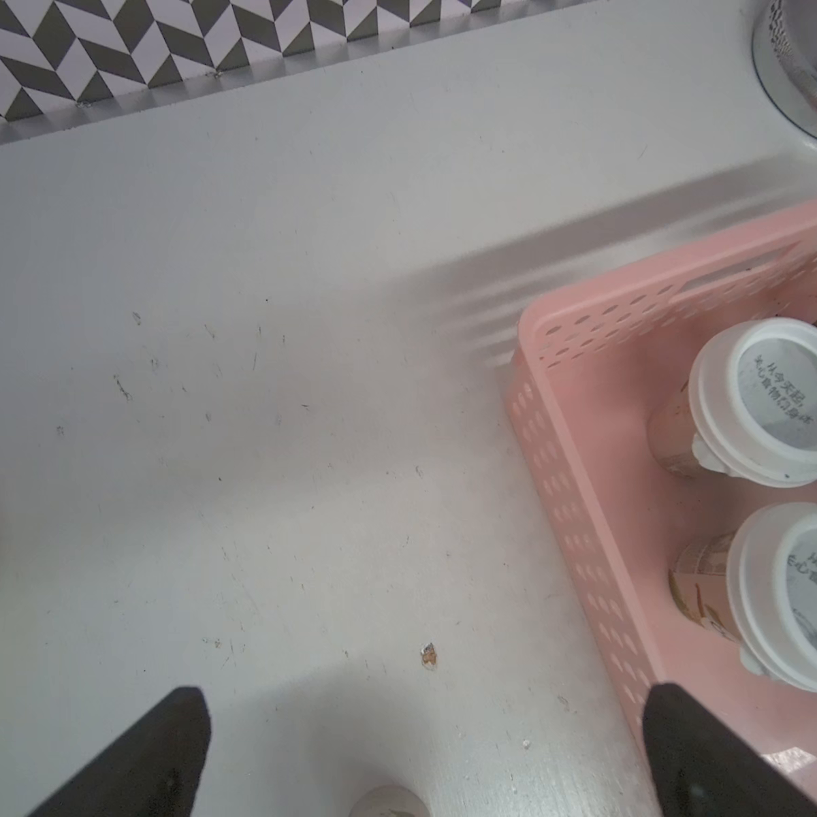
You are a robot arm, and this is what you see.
> From the camera's view, which way, right or left, would the white printed lid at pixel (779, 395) need to slide to meet the gripper?
A) left
B) right
A
> To centre the white printed lid, which direction would be productive to pan, left or right?
A) right
B) left
A
